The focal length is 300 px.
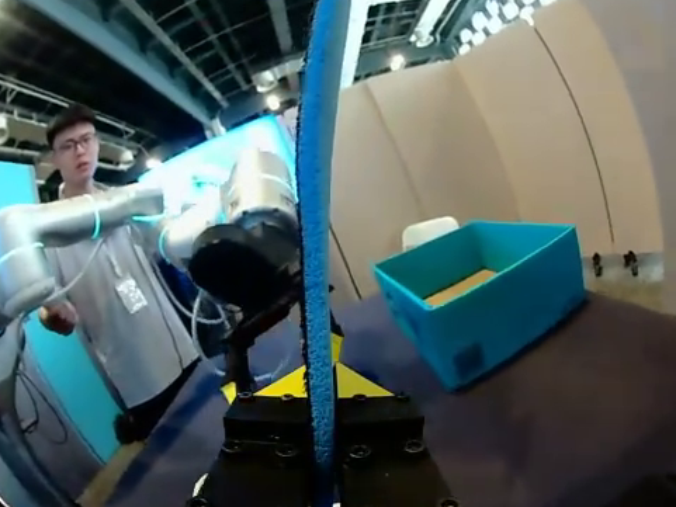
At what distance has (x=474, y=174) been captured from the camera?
199.3cm

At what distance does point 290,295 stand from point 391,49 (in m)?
6.610

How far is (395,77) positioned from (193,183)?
1.611 m

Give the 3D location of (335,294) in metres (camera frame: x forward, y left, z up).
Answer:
(2.156, 0.020, -0.298)

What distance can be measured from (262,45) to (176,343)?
614.9cm

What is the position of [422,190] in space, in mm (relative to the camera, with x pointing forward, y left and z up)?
(2016, -600, 448)

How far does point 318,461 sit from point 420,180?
210.3cm

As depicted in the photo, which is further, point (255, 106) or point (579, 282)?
point (255, 106)

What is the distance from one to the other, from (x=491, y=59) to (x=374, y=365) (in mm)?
2209

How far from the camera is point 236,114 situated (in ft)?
19.017

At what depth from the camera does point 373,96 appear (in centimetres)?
191.5

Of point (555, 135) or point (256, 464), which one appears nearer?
point (256, 464)

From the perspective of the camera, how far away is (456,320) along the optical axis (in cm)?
35.4

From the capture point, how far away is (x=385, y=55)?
16.869 ft

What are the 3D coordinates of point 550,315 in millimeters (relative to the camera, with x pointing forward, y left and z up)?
(374, -337, -96)

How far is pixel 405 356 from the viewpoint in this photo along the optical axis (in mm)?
524

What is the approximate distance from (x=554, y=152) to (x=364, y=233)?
153.6cm

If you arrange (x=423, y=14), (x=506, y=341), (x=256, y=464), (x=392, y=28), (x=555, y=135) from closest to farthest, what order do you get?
(x=256, y=464) < (x=506, y=341) < (x=555, y=135) < (x=423, y=14) < (x=392, y=28)

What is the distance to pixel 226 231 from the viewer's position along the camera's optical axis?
244mm

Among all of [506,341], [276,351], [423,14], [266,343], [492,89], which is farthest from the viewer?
[423,14]

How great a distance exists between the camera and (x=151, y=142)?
214.57 inches

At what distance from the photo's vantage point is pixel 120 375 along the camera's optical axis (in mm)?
686
